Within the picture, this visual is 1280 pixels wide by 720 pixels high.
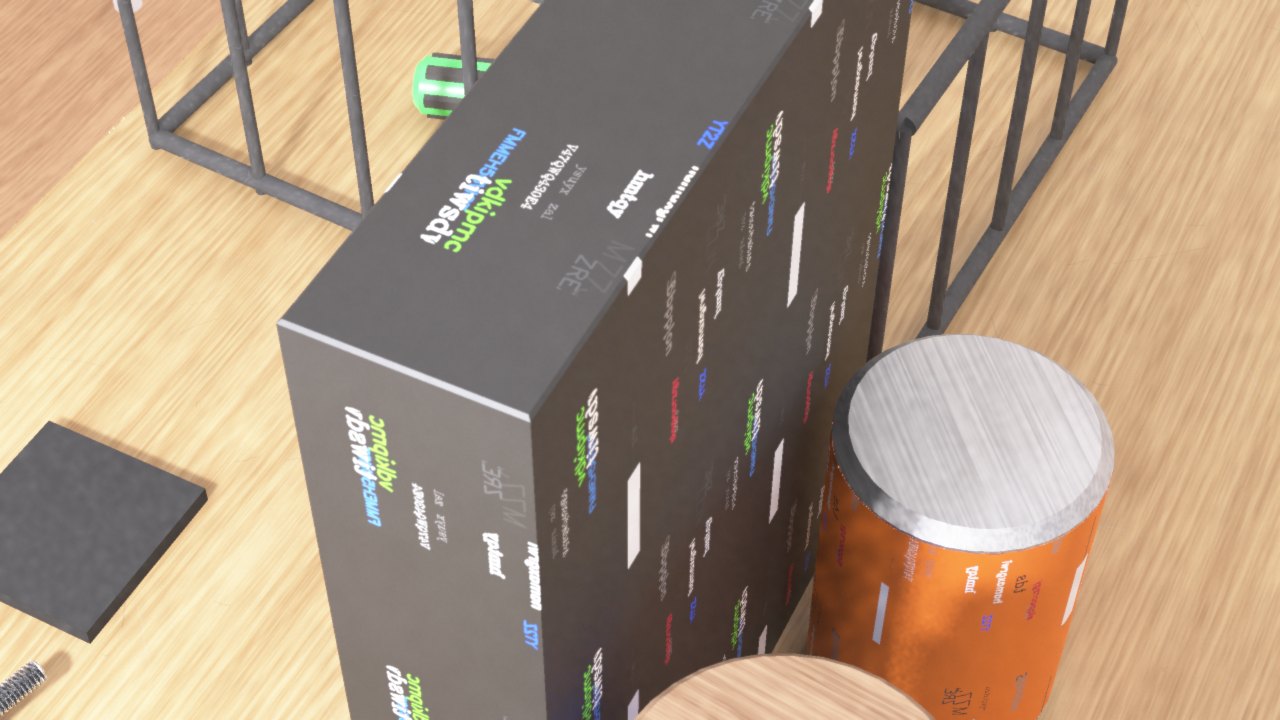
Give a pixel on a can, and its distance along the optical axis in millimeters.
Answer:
[959, 523], 521 millimeters

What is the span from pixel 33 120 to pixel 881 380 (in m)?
1.623

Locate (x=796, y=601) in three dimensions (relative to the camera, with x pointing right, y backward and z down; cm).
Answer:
(4.8, -63.3, 7.4)

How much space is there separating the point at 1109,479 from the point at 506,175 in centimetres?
21.4

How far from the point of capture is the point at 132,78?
81.09 inches

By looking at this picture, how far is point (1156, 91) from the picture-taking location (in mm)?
796

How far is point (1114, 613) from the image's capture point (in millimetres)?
636

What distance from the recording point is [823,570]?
576 millimetres

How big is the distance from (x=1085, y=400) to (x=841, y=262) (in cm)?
7.7

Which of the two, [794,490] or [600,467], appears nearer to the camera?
[600,467]

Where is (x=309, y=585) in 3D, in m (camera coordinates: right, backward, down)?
(-0.102, -0.641, 0.070)

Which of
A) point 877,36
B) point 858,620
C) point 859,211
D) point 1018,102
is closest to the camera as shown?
point 877,36

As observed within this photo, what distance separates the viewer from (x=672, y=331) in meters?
0.414

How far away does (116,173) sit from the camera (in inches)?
30.06

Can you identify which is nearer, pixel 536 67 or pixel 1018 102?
pixel 536 67

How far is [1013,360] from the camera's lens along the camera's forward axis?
0.557 meters

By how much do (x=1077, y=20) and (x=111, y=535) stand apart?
37.1 centimetres

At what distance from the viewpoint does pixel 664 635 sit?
494mm
